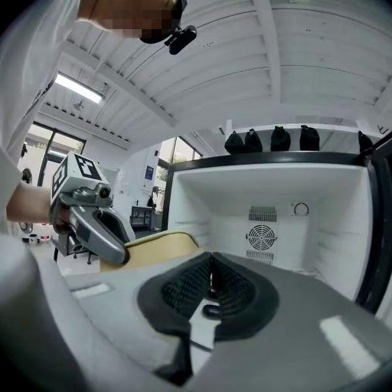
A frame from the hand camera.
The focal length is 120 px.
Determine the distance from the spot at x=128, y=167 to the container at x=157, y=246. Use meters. The 3D distance between the spot at x=128, y=167 and the container at x=157, y=246 comes to 3.7 m.
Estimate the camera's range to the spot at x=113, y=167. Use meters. From the viewpoint of this photo, the spot at x=113, y=167 is 2.8 m away.
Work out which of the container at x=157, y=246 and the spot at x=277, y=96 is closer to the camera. Comparing the container at x=157, y=246 and the spot at x=277, y=96, the smaller distance from the camera belongs to the container at x=157, y=246.
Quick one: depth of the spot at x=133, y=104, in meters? The spot at x=133, y=104 is at a depth of 1.7 m.
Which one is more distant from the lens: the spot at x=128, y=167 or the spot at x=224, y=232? From the camera's viewpoint, the farther of the spot at x=128, y=167 and the spot at x=224, y=232 is the spot at x=128, y=167.
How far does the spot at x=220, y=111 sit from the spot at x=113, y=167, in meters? The Euclidean distance from the spot at x=113, y=167 to the spot at x=220, y=111 measures 3.0 m.
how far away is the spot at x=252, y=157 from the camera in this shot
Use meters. From the lens, the spot at x=252, y=157 is about 0.2 m away.
